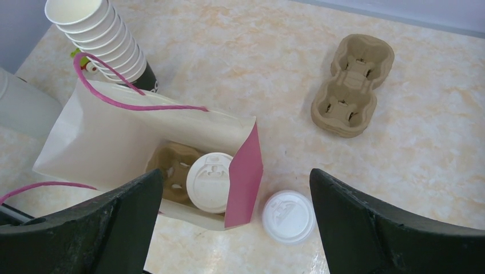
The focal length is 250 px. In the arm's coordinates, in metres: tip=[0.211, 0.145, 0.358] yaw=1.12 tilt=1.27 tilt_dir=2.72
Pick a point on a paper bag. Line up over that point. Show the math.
Paper bag: pixel (105, 139)
Going straight down, the gripper lands at: (256, 219)
Error right in the picture ≈ -0.193 m
Error up in the picture ≈ 0.087 m
Picture right, in the arm's axes = (cos(yaw), sin(yaw)) = (cos(1.12), sin(1.12)) = (0.436, 0.900)
Picture up, in the arm's axes = (-sin(yaw), cos(yaw)) = (-0.900, 0.436)
Move = error right × picture right + error up × picture up = -0.193 × (0.436, 0.900) + 0.087 × (-0.900, 0.436) = (-0.162, -0.136) m
Goal = tip + move = (0.211, 0.145) + (-0.162, -0.136) = (0.049, 0.009) m
Distance to move = √((-0.162)² + (-0.136)²) = 0.212 m
Lined up before moving (within 0.02 m)? 0.212 ≥ 0.02, so no
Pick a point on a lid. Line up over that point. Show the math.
Lid: pixel (288, 214)
Going straight down, the gripper lands at: (256, 219)
Error right in the picture ≈ 0.058 m
Error up in the picture ≈ 0.006 m
Picture right, in the arm's axes = (cos(yaw), sin(yaw)) = (cos(1.12), sin(1.12)) = (0.436, 0.900)
Picture up, in the arm's axes = (-sin(yaw), cos(yaw)) = (-0.900, 0.436)
Move = error right × picture right + error up × picture up = 0.058 × (0.436, 0.900) + 0.006 × (-0.900, 0.436) = (0.020, 0.055) m
Goal = tip + move = (0.211, 0.145) + (0.020, 0.055) = (0.231, 0.200) m
Distance to move = √(0.020² + 0.055²) = 0.059 m
Lined up before moving (within 0.02 m)? 0.059 ≥ 0.02, so no
